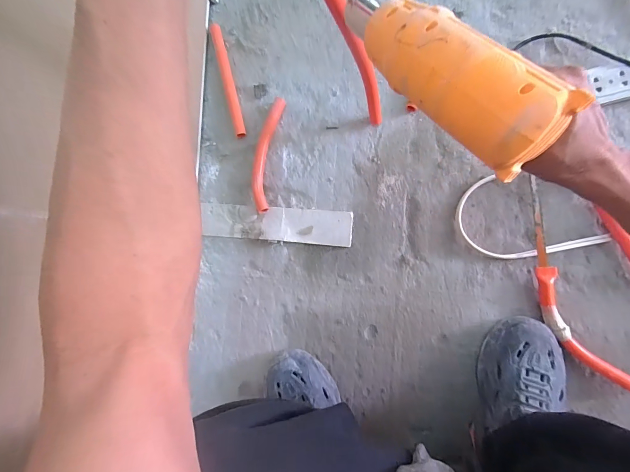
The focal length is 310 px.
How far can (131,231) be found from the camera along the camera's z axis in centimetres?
16.3

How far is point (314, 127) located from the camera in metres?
0.580

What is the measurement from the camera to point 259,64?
60.2cm

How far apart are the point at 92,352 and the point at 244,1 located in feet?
2.306

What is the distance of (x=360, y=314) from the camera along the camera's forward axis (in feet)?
1.810

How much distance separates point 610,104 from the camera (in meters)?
0.510

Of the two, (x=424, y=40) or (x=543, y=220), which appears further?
(x=543, y=220)

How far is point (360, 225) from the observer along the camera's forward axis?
0.556m

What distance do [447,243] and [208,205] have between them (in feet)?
1.453

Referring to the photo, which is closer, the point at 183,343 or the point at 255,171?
the point at 183,343

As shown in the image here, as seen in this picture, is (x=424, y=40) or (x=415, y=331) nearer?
(x=424, y=40)

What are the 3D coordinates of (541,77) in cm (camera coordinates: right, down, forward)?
(15.4, -10.8, 21.1)

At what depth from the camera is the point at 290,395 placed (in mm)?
514

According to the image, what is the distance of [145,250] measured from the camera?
169 millimetres

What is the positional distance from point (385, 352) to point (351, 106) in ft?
1.470

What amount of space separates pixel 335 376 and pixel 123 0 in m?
0.560

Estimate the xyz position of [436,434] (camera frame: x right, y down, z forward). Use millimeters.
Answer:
(206, 336, 525)

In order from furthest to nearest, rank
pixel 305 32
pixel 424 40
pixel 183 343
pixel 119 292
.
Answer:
pixel 305 32
pixel 424 40
pixel 183 343
pixel 119 292

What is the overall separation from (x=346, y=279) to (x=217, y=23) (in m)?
0.562

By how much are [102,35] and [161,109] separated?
4.0cm

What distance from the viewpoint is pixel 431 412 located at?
1.734ft

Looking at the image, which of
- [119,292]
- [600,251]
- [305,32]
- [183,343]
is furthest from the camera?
[305,32]

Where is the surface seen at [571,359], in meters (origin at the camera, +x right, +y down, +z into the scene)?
(0.417, 0.202, 0.503)
